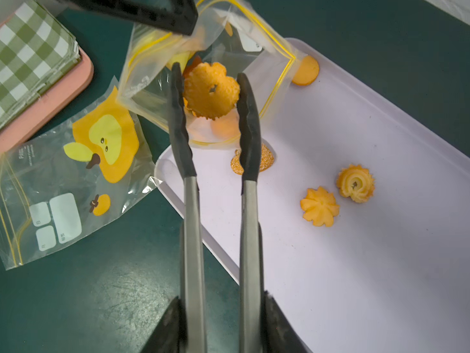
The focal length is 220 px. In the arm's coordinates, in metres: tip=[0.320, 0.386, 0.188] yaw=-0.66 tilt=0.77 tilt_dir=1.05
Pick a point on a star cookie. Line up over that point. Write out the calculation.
Star cookie: pixel (320, 206)
Going straight down, the gripper lands at: (221, 311)
Error right in the picture ≈ 0.094 m
Error up in the picture ≈ 0.077 m
Picture right, in the arm's axes = (cos(yaw), sin(yaw)) = (cos(-0.66), sin(-0.66)) = (0.790, -0.613)
Picture up, in the arm's axes = (-sin(yaw), cos(yaw)) = (0.613, 0.790)
Move = error right × picture right + error up × picture up = 0.094 × (0.790, -0.613) + 0.077 × (0.613, 0.790) = (0.121, 0.003) m
Goal = tip + move = (0.320, 0.386) + (0.121, 0.003) = (0.441, 0.389) m
Length of the move = √(0.121² + 0.003²) = 0.121 m
Lined up already (within 0.02 m)? 0.121 ≥ 0.02, so no
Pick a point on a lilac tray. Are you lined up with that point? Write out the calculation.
Lilac tray: pixel (388, 267)
Going straight down, the gripper lands at: (221, 311)
Error right in the picture ≈ 0.162 m
Error up in the picture ≈ 0.015 m
Picture right, in the arm's axes = (cos(yaw), sin(yaw)) = (cos(-0.66), sin(-0.66)) = (0.790, -0.613)
Picture up, in the arm's axes = (-sin(yaw), cos(yaw)) = (0.613, 0.790)
Move = error right × picture right + error up × picture up = 0.162 × (0.790, -0.613) + 0.015 × (0.613, 0.790) = (0.137, -0.087) m
Goal = tip + move = (0.320, 0.386) + (0.137, -0.087) = (0.457, 0.299) m
Length of the move = √(0.137² + (-0.087)²) = 0.162 m
Lined up (within 0.02 m)? 0.162 ≥ 0.02, so no
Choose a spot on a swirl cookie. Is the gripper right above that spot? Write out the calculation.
Swirl cookie: pixel (355, 183)
Going straight down, the gripper lands at: (221, 311)
Error right in the picture ≈ 0.140 m
Error up in the picture ≈ 0.104 m
Picture right, in the arm's axes = (cos(yaw), sin(yaw)) = (cos(-0.66), sin(-0.66)) = (0.790, -0.613)
Picture up, in the arm's axes = (-sin(yaw), cos(yaw)) = (0.613, 0.790)
Move = error right × picture right + error up × picture up = 0.140 × (0.790, -0.613) + 0.104 × (0.613, 0.790) = (0.174, -0.004) m
Goal = tip + move = (0.320, 0.386) + (0.174, -0.004) = (0.494, 0.382) m
Length of the move = √(0.174² + (-0.004)²) = 0.174 m
Lined up (within 0.02 m)? 0.174 ≥ 0.02, so no
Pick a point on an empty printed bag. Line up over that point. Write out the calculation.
Empty printed bag: pixel (64, 187)
Going straight down, the gripper lands at: (221, 311)
Error right in the picture ≈ -0.248 m
Error up in the picture ≈ 0.111 m
Picture right, in the arm's axes = (cos(yaw), sin(yaw)) = (cos(-0.66), sin(-0.66)) = (0.790, -0.613)
Picture up, in the arm's axes = (-sin(yaw), cos(yaw)) = (0.613, 0.790)
Move = error right × picture right + error up × picture up = -0.248 × (0.790, -0.613) + 0.111 × (0.613, 0.790) = (-0.128, 0.240) m
Goal = tip + move = (0.320, 0.386) + (-0.128, 0.240) = (0.192, 0.626) m
Length of the move = √((-0.128)² + 0.240²) = 0.272 m
Lined up already (within 0.02 m)? 0.272 ≥ 0.02, so no
